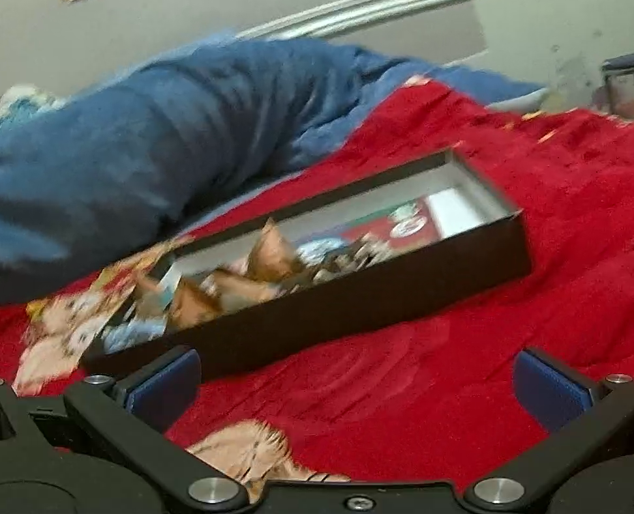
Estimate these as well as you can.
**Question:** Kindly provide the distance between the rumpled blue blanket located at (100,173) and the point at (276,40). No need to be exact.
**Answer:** 458 mm

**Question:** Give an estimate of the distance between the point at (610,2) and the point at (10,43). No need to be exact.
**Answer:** 2119 mm

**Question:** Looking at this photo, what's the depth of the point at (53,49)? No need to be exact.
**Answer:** 1215 mm

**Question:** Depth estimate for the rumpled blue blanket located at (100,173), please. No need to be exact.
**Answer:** 728 mm

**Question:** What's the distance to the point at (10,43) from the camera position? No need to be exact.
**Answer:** 1179 mm

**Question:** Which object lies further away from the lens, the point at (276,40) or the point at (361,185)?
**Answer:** the point at (276,40)

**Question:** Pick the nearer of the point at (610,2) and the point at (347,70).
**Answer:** the point at (347,70)

